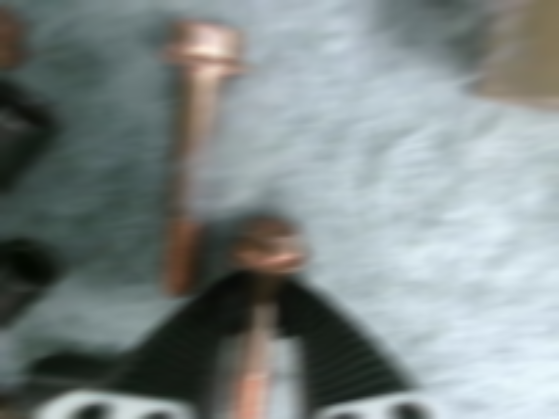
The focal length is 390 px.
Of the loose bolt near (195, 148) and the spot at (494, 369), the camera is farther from the spot at (494, 369).
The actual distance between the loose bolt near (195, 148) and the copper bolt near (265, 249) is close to 3.0 centimetres.
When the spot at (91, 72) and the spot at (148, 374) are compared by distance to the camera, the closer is the spot at (148, 374).
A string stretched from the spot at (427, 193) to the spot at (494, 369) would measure 5.8 centimetres.
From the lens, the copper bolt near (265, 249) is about 9.8 centimetres away.
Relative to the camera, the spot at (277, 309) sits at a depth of 10.9 centimetres.
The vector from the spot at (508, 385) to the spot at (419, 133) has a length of 8.1 centimetres.
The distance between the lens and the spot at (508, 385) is 11.7 centimetres.
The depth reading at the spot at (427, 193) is 10.3 centimetres.
